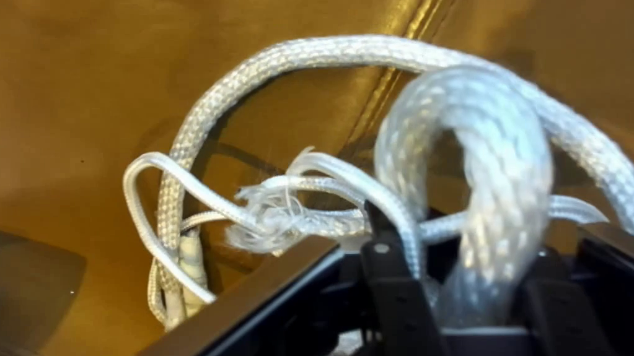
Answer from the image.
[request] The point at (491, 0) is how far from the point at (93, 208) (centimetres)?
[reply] 24.2
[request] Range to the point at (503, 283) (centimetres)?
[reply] 12.2
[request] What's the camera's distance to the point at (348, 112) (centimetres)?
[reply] 22.0
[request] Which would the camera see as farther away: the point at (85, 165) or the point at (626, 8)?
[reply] point at (85, 165)
